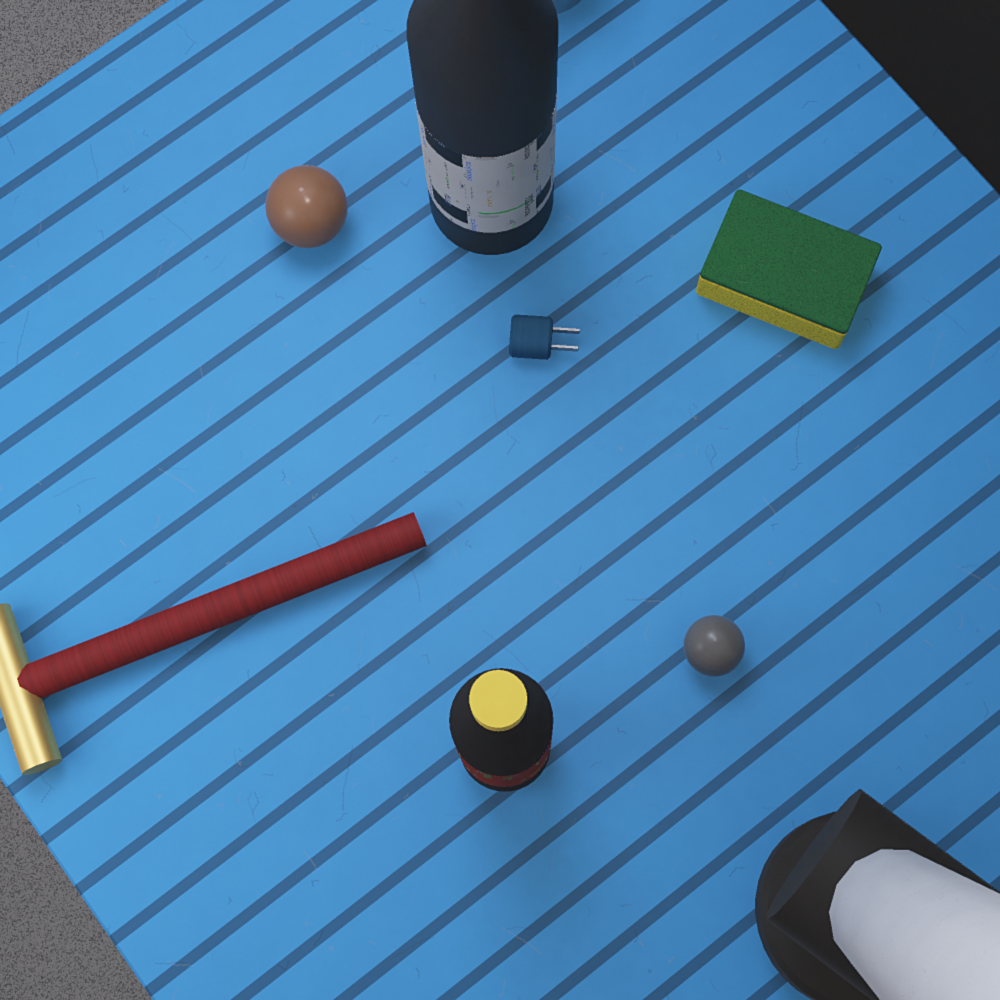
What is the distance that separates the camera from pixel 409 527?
111.7cm

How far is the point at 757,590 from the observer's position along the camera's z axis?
1.129 metres

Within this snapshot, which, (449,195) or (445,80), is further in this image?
(449,195)

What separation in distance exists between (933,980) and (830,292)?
2.103 feet

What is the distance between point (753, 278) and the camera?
114.3 cm

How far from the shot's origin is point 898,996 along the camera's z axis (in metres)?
0.649

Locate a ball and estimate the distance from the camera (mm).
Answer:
(714, 645), 1080 mm

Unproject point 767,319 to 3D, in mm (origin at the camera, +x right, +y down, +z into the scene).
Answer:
(184, -124, 1167)

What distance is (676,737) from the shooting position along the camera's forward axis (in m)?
1.106

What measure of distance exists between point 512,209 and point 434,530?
22.0cm

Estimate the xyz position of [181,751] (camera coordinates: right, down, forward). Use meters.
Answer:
(-0.208, 0.165, 1.109)

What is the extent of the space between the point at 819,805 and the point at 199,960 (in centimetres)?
40.9

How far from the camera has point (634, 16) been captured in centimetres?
123.4

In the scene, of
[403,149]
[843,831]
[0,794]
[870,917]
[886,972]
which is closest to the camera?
[886,972]

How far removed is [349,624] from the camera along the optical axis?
44.40 inches

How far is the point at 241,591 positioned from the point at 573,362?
276mm

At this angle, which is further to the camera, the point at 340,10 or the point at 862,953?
the point at 340,10

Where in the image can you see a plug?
[535, 337]

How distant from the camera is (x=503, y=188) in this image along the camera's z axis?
108.6 centimetres
